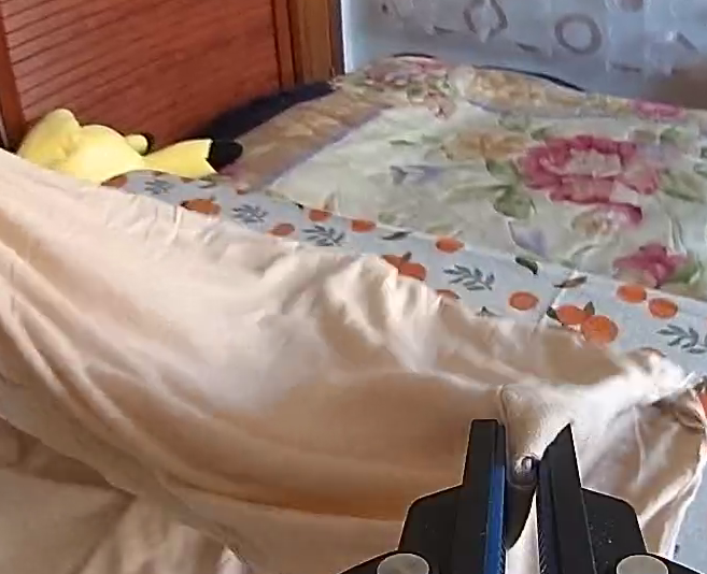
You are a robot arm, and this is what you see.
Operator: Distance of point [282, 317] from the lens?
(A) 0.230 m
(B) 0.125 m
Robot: A
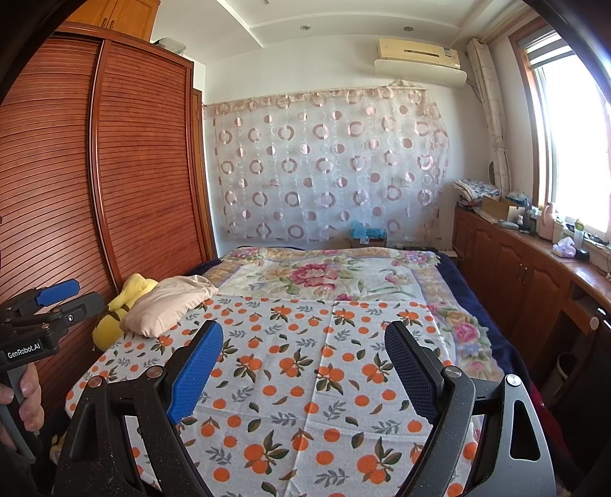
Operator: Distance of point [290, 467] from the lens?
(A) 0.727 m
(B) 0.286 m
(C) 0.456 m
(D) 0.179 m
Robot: D
